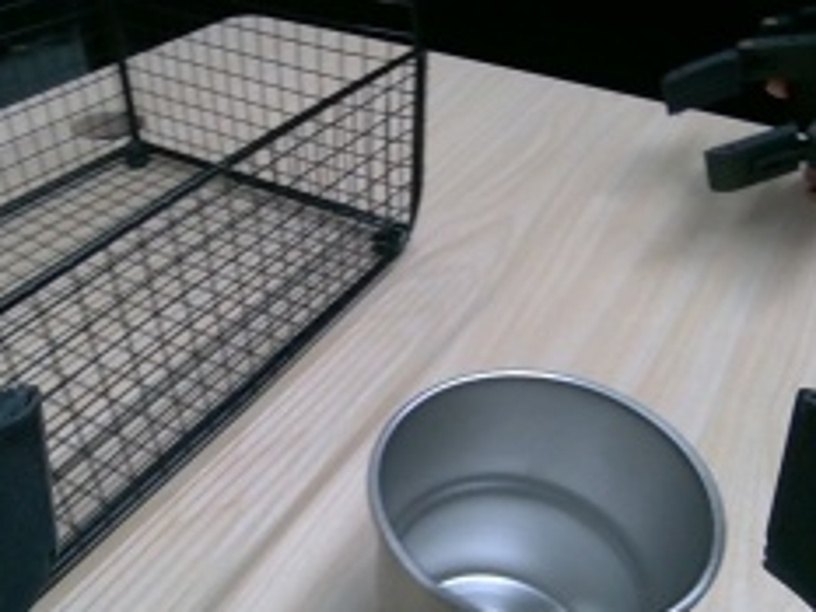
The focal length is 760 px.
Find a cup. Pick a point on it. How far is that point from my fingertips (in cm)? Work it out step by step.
Where the fingertips would meet: at (408, 414), depth ~ 11.4 cm
Cup: at (544, 561), depth ~ 23.6 cm
Ahead = object depth - fingertip depth = 23.6 - 11.4 = 12.2 cm
Right of the fingertips ~ 5.3 cm
Down from the fingertips ~ 5.4 cm
Total distance = sqrt(ahead**2 + right**2 + down**2) = sqrt(12.2**2 + 5.3**2 + 5.4**2) = 14.4 cm
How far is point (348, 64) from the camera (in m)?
0.607
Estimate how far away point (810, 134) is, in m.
0.345
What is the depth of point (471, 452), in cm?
21.7
